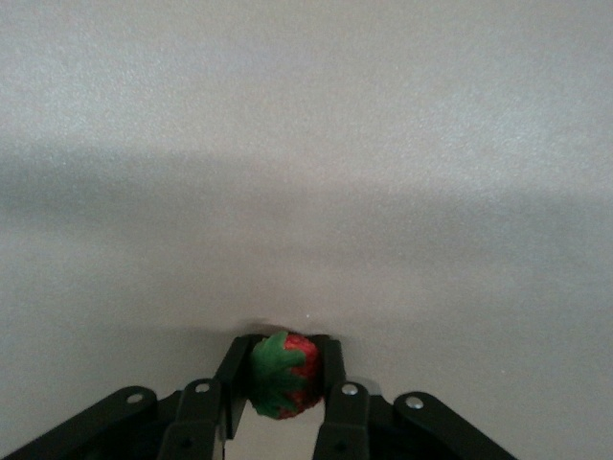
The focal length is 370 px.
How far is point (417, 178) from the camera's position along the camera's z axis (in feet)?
0.48

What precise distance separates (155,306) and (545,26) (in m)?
0.19

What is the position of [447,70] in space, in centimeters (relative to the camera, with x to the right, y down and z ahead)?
(5.2, -6.2, 13.9)

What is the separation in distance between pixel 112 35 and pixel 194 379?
0.451 ft

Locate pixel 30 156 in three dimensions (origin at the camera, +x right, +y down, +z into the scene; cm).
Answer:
(-10.6, -2.9, 13.9)

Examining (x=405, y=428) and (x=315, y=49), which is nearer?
(x=405, y=428)

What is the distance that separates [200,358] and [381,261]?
0.09 meters

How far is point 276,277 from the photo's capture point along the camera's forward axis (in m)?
0.15

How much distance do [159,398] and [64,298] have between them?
0.06m

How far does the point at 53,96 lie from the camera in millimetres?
136

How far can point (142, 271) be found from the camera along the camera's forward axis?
0.15 meters

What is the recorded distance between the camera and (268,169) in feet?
0.47

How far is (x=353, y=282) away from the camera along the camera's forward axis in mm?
153

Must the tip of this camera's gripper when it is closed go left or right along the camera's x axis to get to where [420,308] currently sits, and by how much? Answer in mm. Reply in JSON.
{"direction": "right", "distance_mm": 57}

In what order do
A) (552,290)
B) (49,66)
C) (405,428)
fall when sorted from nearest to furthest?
(405,428), (49,66), (552,290)

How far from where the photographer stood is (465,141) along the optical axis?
14.4 centimetres

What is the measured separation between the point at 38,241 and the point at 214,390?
94 mm

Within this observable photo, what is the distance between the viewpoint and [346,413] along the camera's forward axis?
104 millimetres

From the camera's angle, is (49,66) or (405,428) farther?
(49,66)

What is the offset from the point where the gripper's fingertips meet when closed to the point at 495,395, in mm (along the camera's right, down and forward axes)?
(94, 10, 0)

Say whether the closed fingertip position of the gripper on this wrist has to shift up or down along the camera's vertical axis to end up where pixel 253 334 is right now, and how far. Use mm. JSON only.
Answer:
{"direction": "up", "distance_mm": 20}

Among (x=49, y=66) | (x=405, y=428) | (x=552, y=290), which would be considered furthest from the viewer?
(x=552, y=290)

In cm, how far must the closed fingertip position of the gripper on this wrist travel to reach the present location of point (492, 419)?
9.6

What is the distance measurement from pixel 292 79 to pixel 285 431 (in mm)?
148

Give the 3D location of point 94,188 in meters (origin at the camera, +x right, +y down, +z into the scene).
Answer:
(-0.083, -0.018, 0.142)

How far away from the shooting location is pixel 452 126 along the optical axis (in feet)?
0.47
